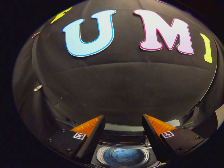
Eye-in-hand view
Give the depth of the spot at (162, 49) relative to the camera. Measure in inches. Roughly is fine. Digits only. 11
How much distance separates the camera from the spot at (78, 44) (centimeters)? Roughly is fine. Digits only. 32
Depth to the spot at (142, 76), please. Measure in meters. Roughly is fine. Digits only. 0.37
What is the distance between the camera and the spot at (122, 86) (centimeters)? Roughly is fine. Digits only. 42
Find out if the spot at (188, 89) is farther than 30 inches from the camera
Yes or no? no
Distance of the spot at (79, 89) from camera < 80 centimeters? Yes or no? yes
